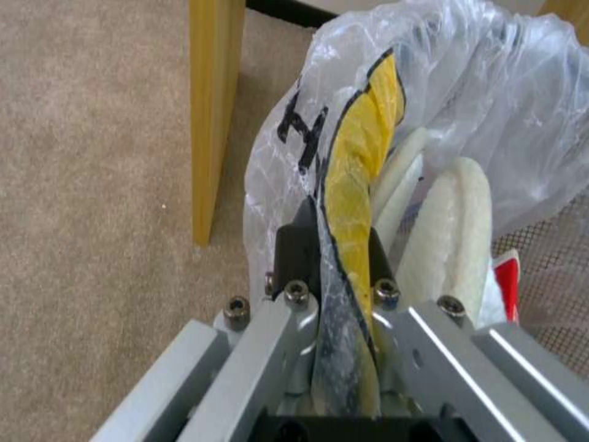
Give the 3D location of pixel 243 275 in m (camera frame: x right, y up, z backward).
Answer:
(-0.080, -0.064, -0.490)

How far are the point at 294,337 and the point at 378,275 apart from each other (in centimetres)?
3.7

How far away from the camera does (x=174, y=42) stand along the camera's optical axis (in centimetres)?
74.6

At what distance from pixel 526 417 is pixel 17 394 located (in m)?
0.491

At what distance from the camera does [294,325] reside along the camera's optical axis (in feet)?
0.295

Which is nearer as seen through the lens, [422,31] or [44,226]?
[422,31]

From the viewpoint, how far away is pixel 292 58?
0.837 meters

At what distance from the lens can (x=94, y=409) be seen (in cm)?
36.3

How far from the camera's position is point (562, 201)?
19.9 centimetres

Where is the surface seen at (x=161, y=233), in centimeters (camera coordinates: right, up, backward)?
(-21.7, -1.2, -49.2)

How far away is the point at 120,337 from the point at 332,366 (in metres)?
0.406

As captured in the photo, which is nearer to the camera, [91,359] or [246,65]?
[91,359]

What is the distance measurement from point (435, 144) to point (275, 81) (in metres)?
0.646

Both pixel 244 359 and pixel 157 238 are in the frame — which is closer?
pixel 244 359

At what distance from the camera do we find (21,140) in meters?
0.512

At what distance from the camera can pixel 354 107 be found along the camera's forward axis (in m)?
0.119

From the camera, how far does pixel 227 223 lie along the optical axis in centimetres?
53.1
